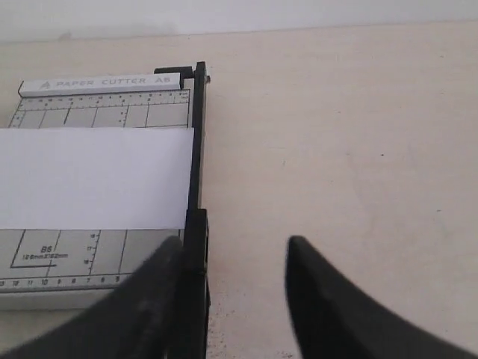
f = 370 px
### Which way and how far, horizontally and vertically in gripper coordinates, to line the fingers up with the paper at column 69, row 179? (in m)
Left: 0.139 m, then down: 0.049 m

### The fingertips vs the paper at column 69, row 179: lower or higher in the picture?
Lower

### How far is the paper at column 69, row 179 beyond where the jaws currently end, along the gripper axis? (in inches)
7.4 in

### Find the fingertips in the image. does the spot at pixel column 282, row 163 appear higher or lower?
Higher

